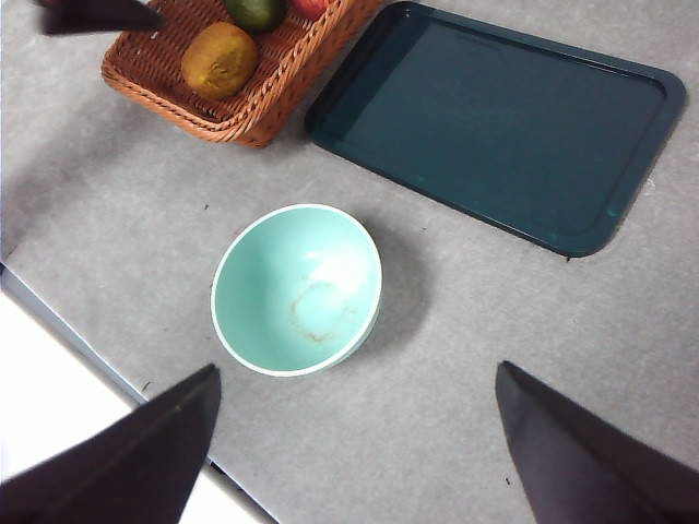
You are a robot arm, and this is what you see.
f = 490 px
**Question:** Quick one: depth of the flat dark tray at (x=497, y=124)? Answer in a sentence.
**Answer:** The camera is separated from the flat dark tray at (x=497, y=124) by 39.1 cm.

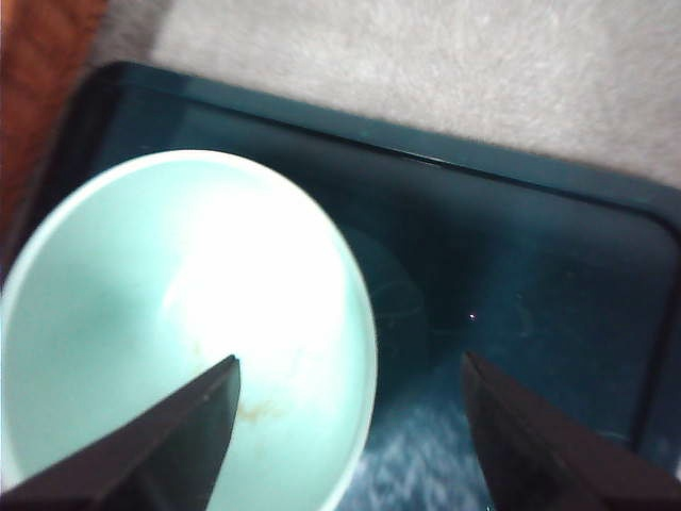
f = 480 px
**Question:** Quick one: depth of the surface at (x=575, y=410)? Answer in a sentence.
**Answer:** The camera is separated from the surface at (x=575, y=410) by 15.8 cm.

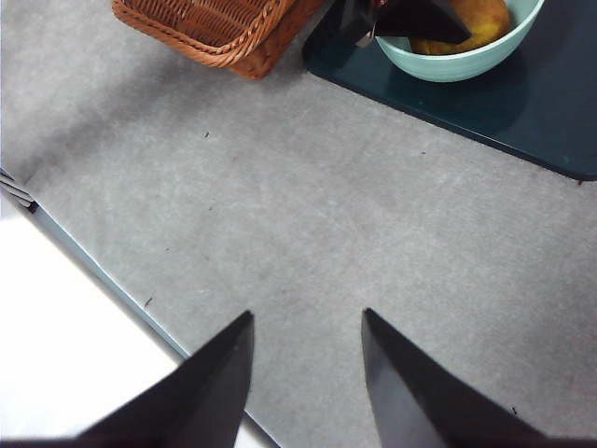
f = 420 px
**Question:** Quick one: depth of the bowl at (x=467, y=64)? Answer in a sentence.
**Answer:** The camera is separated from the bowl at (x=467, y=64) by 28.4 cm.

